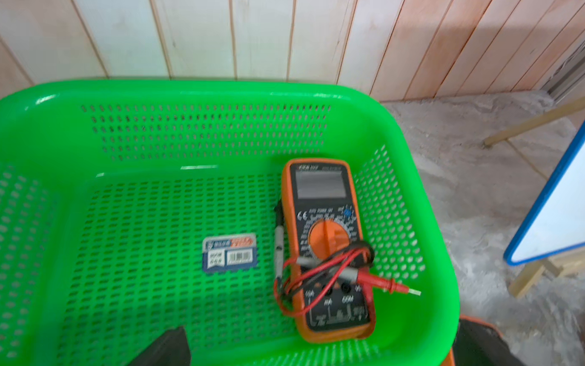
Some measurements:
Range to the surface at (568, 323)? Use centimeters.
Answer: 31.2
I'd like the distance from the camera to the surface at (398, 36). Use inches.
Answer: 14.7
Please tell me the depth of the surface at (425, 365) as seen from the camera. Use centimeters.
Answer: 19.5
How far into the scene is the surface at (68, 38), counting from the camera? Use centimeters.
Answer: 30.3
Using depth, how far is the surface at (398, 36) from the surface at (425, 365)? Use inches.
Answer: 14.1
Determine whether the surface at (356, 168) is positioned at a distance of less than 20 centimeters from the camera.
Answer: no
